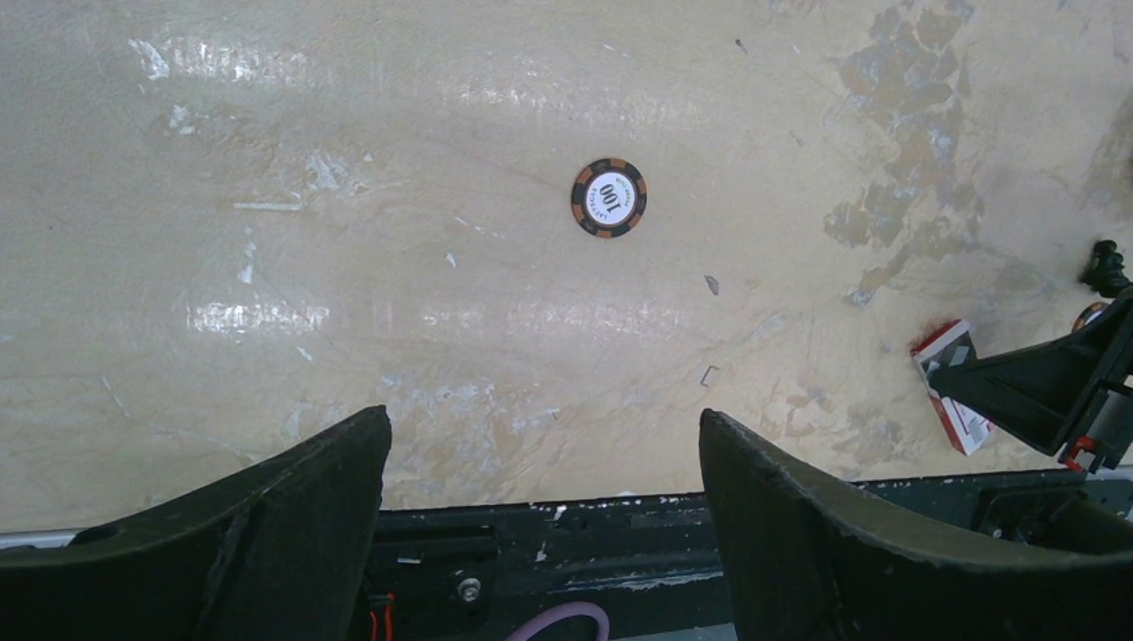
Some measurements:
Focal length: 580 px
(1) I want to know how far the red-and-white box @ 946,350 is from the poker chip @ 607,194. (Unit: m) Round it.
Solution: 0.28 meters
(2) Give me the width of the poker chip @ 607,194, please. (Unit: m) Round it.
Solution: 0.04 meters
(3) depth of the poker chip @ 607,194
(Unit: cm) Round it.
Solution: 29 centimeters
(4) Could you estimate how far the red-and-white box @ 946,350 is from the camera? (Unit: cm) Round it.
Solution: 40 centimeters
